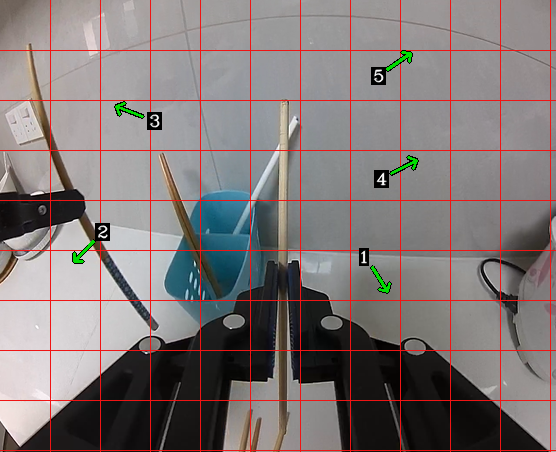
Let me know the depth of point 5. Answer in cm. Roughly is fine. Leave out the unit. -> 19
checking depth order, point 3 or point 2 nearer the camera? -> point 3
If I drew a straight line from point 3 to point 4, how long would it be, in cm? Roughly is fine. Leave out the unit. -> 39
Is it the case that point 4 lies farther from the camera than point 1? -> No.
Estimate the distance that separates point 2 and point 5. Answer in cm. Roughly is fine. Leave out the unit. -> 65
